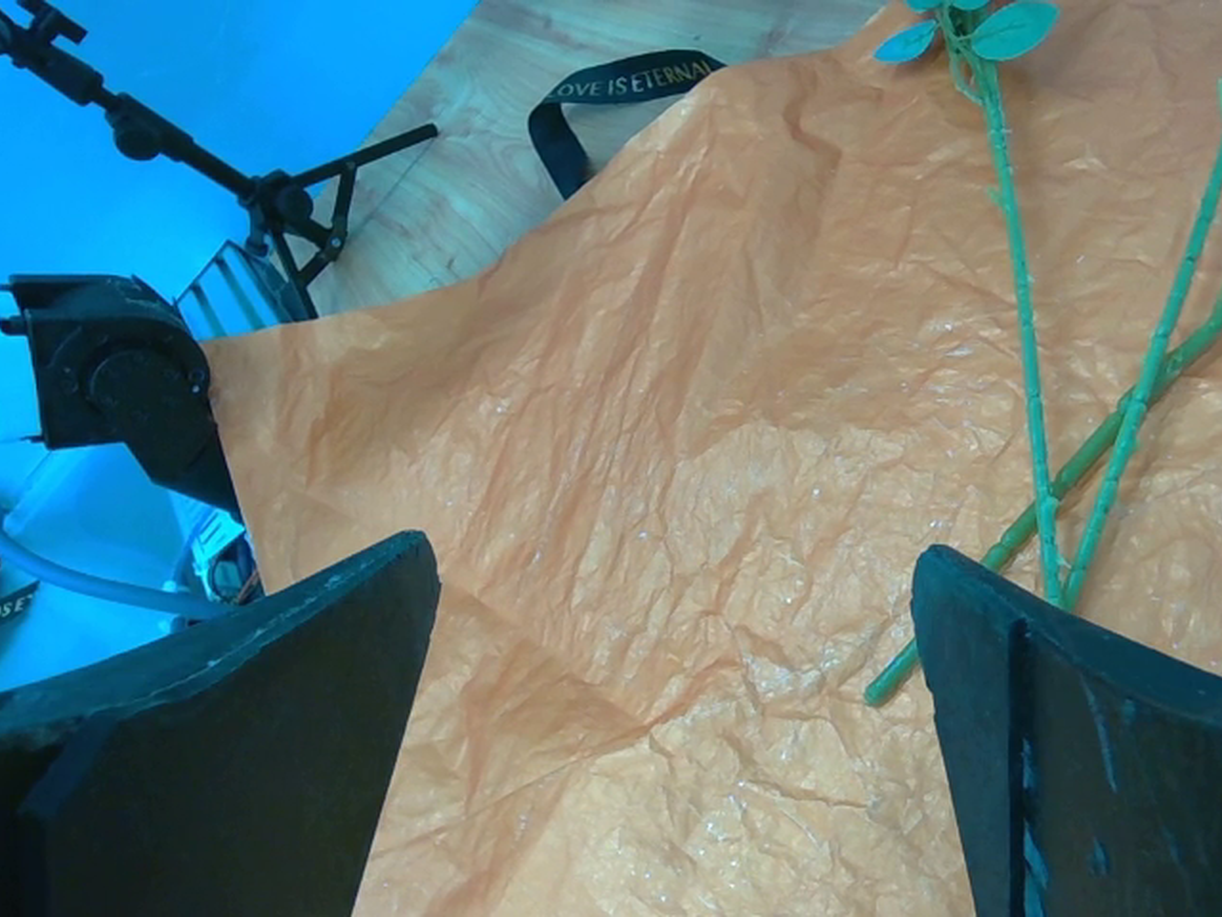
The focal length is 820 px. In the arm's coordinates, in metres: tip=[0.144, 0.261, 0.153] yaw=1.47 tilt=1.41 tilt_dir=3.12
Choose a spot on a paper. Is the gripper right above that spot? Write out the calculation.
Paper: at (680, 421)
Spot straight below the gripper: (902, 703)
Offset right in the picture ~ -0.076 m
Offset up in the picture ~ 0.122 m
Picture right, in the arm's axes = (cos(yaw), sin(yaw)) = (cos(1.47), sin(1.47)) = (0.101, 0.995)
Picture up, in the arm's axes = (-sin(yaw), cos(yaw)) = (-0.995, 0.101)
Move = offset right * picture right + offset up * picture up = -0.076 * (0.101, 0.995) + 0.122 * (-0.995, 0.101) = (-0.129, -0.063) m
Goal = tip + move = (0.144, 0.261) + (-0.129, -0.063) = (0.015, 0.198) m
Length of the move = sqrt((-0.129)**2 + (-0.063)**2) = 0.144 m
Lined up (within 0.02 m)? 0.144 >= 0.02, so no
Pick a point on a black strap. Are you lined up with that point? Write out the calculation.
Black strap: at (659, 75)
Spot straight below the gripper: (902, 703)
Offset right in the picture ~ -0.088 m
Offset up in the picture ~ 0.345 m
Picture right, in the arm's axes = (cos(yaw), sin(yaw)) = (cos(1.47), sin(1.47)) = (0.101, 0.995)
Picture up, in the arm's axes = (-sin(yaw), cos(yaw)) = (-0.995, 0.101)
Move = offset right * picture right + offset up * picture up = -0.088 * (0.101, 0.995) + 0.345 * (-0.995, 0.101) = (-0.352, -0.053) m
Goal = tip + move = (0.144, 0.261) + (-0.352, -0.053) = (-0.208, 0.208) m
Length of the move = sqrt((-0.352)**2 + (-0.053)**2) = 0.356 m
Lined up (within 0.02 m)? 0.356 >= 0.02, so no
